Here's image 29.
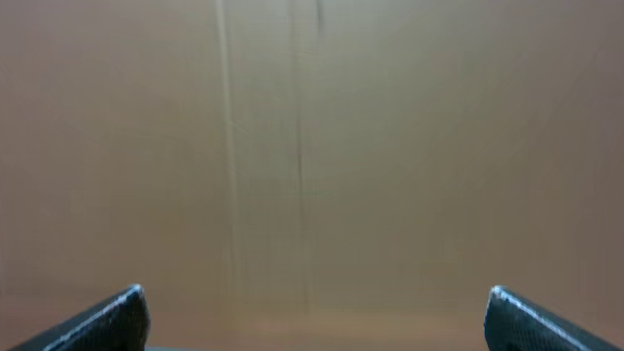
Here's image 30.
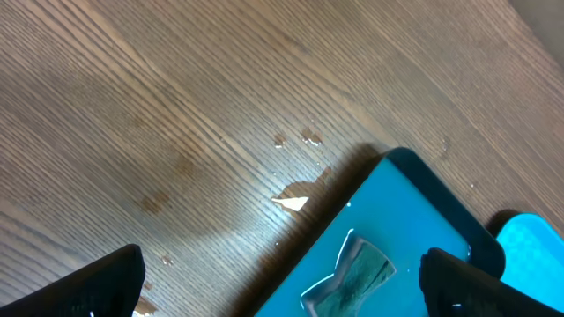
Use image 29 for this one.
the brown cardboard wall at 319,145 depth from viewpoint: 25.0 inches
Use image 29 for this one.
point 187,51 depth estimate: 26.5 inches
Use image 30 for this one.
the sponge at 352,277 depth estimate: 10.8 inches
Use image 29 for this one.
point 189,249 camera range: 28.3 inches
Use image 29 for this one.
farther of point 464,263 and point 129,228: point 129,228
